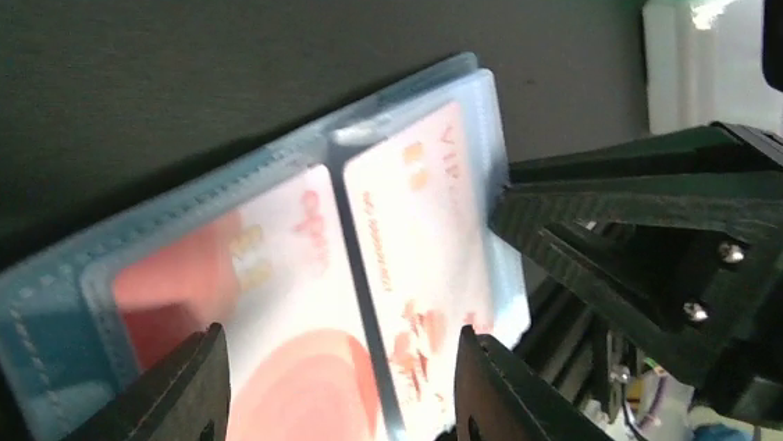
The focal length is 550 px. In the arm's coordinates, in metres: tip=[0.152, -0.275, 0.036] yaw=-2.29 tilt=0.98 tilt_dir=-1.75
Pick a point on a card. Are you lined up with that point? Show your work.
Card: at (419, 217)
Going straight down, the gripper lands at: (263, 338)
Gap right in the picture: about 0.051 m
Gap up in the picture: about 0.021 m
Picture right, in the arm's axes = (cos(yaw), sin(yaw)) = (cos(-2.29), sin(-2.29)) = (-0.659, -0.752)
Picture up, in the arm's axes = (-sin(yaw), cos(yaw)) = (0.752, -0.659)
Move = gap right * picture right + gap up * picture up = 0.051 * (-0.659, -0.752) + 0.021 * (0.752, -0.659) = (-0.018, -0.052) m
Goal = tip + move = (0.152, -0.275) + (-0.018, -0.052) = (0.134, -0.327) m
Length of the move = sqrt((-0.018)^2 + (-0.052)^2) = 0.055 m
Lined up (within 0.02 m)? 0.055 >= 0.02, so no
